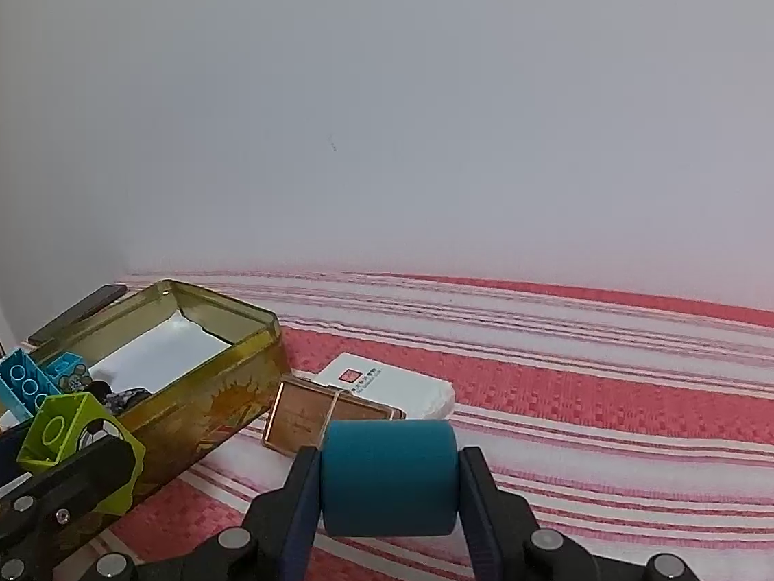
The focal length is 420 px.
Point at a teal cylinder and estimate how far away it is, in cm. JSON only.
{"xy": [389, 477], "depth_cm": 10.8}
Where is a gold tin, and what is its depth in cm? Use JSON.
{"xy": [218, 385], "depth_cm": 22.7}
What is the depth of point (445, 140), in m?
0.35
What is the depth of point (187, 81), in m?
0.40
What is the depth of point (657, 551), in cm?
14.1
